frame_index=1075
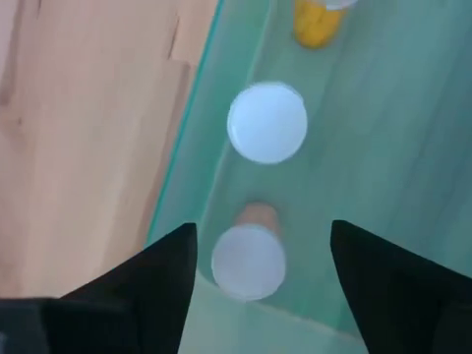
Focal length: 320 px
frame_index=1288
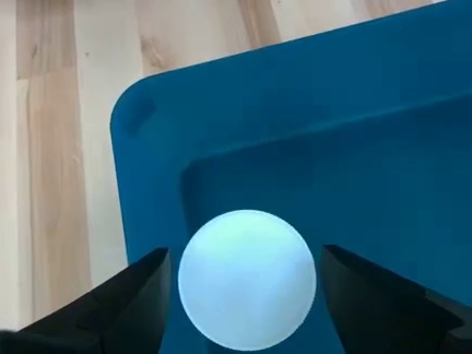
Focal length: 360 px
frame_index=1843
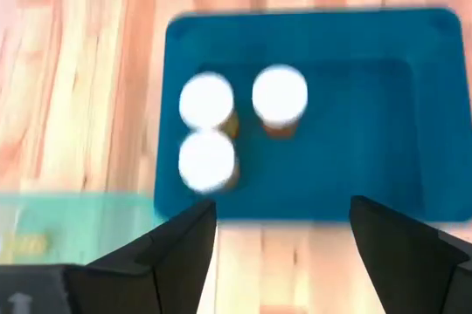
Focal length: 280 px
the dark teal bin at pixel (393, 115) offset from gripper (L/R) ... Right 13.5 cm.
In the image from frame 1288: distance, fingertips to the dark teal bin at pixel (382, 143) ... 12.7 cm.
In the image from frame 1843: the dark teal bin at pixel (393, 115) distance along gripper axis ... 20.0 cm.
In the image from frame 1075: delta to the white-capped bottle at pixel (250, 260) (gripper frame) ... Left 0.4 cm, down 0.9 cm, back 0.2 cm.
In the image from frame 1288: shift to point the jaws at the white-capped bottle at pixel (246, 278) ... Right 0.1 cm, down 0.7 cm.
